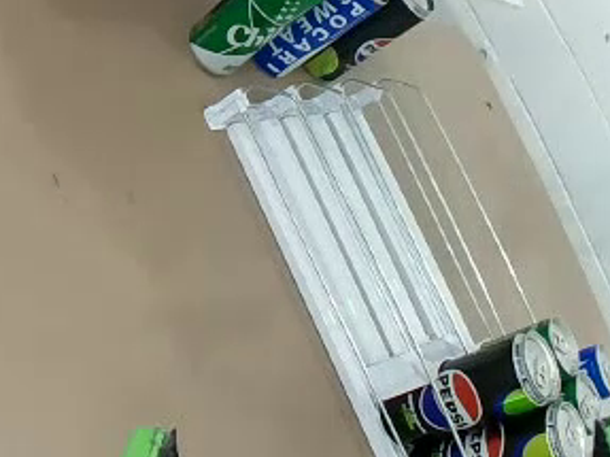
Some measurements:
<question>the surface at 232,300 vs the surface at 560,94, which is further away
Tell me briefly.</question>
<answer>The more distant is the surface at 560,94.</answer>
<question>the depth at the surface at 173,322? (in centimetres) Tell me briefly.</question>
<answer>The camera is 49.7 cm from the surface at 173,322.</answer>
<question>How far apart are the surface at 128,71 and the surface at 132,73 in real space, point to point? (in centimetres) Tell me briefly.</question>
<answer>About 0.5 cm apart.</answer>
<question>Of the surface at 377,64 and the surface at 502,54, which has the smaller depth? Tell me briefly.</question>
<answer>The surface at 377,64, by the look of it.</answer>
